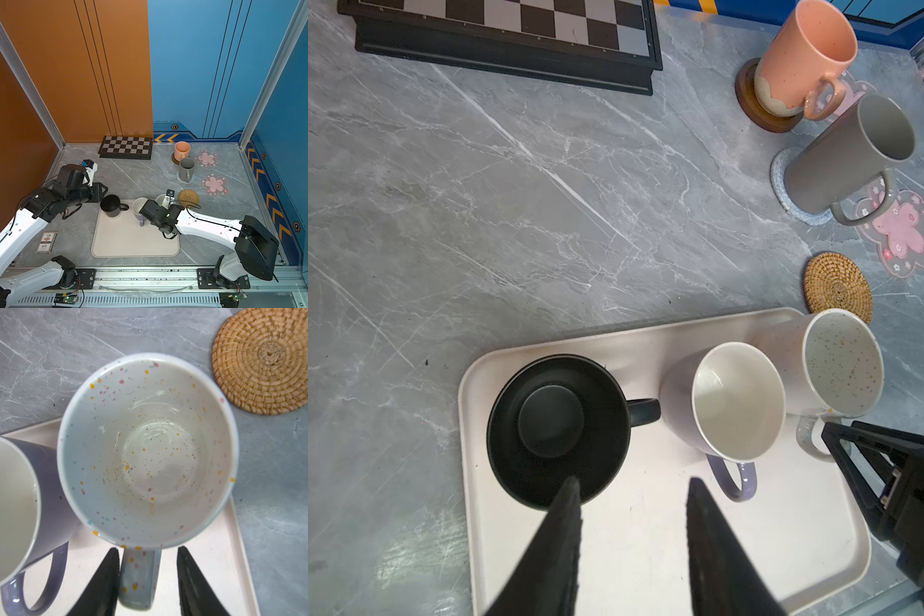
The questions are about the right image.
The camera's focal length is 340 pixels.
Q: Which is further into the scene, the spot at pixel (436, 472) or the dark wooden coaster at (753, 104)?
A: The dark wooden coaster at (753, 104).
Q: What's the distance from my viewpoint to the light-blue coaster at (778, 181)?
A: 44.6 cm.
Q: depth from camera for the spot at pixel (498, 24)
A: 35.9 cm.
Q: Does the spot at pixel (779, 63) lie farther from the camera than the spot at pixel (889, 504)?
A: Yes.
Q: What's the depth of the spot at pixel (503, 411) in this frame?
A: 23.9 cm.
